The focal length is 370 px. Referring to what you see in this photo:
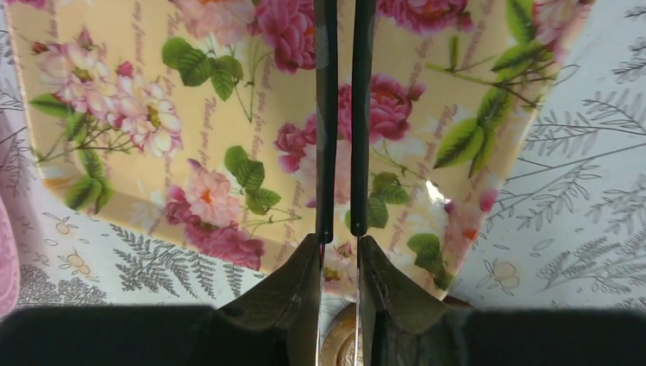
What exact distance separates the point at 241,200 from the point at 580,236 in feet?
0.526

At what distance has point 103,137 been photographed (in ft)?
0.636

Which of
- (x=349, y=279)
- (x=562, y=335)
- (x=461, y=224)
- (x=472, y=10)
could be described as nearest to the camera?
(x=562, y=335)

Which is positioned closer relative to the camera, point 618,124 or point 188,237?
point 618,124

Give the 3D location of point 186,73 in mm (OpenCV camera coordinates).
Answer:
(-59, -47, 167)

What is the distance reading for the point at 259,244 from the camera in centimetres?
19.5

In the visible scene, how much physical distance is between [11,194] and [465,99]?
260mm

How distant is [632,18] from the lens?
12.4 cm

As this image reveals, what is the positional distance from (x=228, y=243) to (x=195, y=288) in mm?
58

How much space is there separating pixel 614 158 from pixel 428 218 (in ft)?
0.257

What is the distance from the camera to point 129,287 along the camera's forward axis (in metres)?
0.243

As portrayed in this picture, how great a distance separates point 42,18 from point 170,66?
5.9 cm

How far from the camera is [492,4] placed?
0.130 meters

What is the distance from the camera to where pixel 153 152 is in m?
0.190

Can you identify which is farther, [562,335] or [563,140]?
[563,140]

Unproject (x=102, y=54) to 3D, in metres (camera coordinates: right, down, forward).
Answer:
(-0.099, -0.057, 0.174)

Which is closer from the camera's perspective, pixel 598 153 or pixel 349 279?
pixel 598 153

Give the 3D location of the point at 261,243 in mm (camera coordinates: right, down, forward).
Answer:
(-32, 32, 195)

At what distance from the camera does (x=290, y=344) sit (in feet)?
0.212

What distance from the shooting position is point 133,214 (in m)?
0.200

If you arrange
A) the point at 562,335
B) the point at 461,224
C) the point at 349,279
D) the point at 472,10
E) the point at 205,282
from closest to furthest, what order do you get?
the point at 562,335, the point at 472,10, the point at 461,224, the point at 349,279, the point at 205,282

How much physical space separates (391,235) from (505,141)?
68mm

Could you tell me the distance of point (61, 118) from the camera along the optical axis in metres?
0.191
